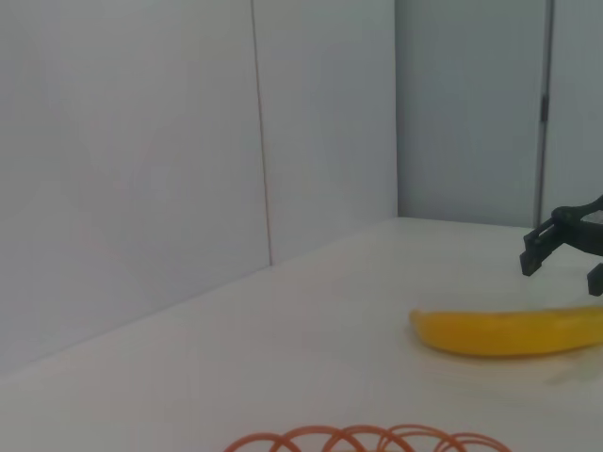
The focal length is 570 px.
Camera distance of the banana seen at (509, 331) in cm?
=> ~49.7 cm
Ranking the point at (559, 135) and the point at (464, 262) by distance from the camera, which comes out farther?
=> The point at (559, 135)
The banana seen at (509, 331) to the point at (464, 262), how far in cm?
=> ~31.3 cm
